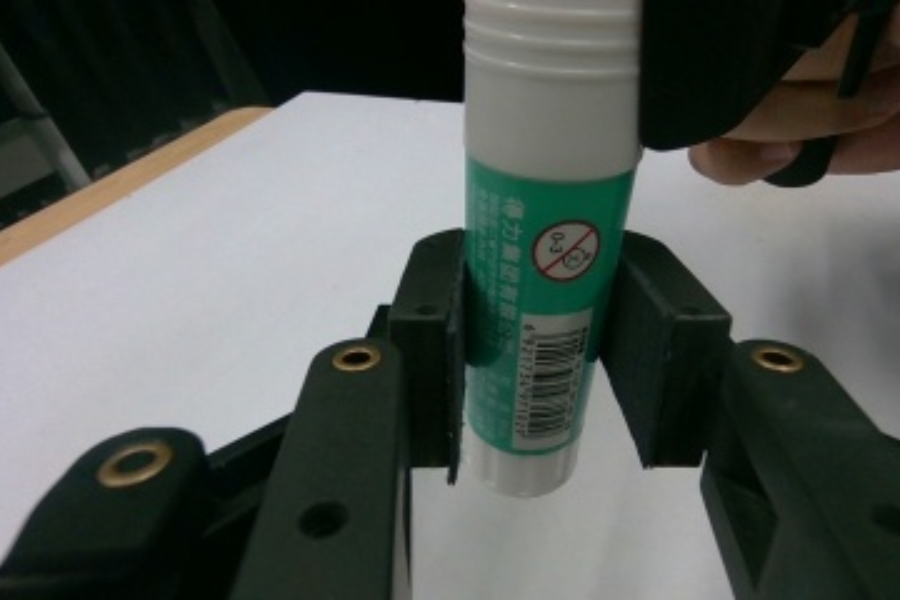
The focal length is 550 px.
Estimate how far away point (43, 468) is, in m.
0.21
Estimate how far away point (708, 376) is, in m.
0.08
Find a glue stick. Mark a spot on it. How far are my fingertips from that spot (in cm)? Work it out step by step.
Where the fingertips would meet: pixel (543, 310), depth ≈ 11.2 cm
Glue stick: pixel (551, 48), depth ≈ 6.9 cm
Forward = object depth - fingertip depth = 6.9 - 11.2 = -4.3 cm
Right of the fingertips ≈ -0.3 cm
Down from the fingertips ≈ -3.4 cm
Distance = √(forward² + right² + down²) = √((-4.3)² + (-0.3)² + (-3.4)²) = 5.5 cm
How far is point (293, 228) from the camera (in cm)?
32.5
